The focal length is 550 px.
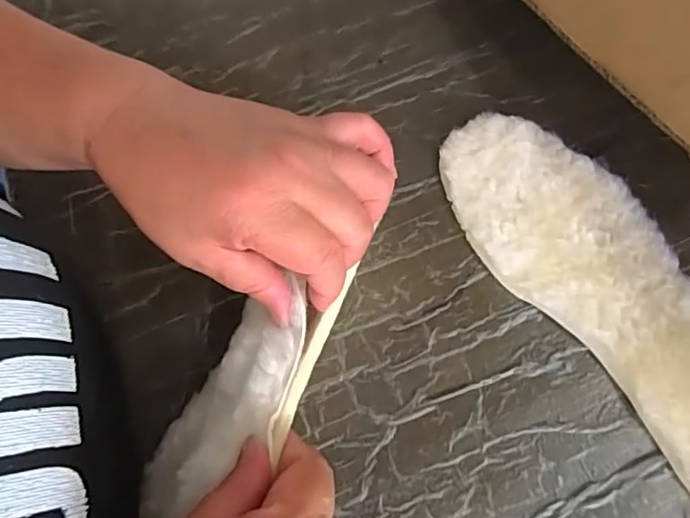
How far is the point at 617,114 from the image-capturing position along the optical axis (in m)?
0.348

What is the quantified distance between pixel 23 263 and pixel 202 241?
0.068 meters

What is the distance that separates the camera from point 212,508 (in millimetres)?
228

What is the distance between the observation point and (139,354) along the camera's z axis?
343mm

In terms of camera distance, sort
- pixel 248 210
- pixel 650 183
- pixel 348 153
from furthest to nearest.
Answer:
pixel 650 183 → pixel 348 153 → pixel 248 210

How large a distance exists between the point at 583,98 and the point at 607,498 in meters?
0.249

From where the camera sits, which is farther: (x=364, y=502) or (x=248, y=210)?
(x=364, y=502)

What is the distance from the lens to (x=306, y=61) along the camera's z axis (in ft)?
1.302

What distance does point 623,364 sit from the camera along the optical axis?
0.957 ft

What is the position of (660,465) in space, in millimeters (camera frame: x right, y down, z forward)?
(171, 112, 285)

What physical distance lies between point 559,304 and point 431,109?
0.522 feet

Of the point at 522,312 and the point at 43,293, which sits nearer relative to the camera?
the point at 43,293

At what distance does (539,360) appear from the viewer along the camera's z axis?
312 mm

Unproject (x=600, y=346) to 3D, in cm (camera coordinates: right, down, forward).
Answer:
(14.4, 4.9, 29.8)

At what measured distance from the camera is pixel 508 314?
0.322 meters

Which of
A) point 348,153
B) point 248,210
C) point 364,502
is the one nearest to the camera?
point 248,210

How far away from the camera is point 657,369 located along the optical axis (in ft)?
0.940

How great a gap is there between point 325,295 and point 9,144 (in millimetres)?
175

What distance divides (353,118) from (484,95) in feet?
0.469

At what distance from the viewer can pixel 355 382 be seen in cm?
32.4

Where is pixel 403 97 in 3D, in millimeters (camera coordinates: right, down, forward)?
(42, -113, 379)

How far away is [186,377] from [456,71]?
26.6cm

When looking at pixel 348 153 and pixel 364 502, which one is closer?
pixel 348 153
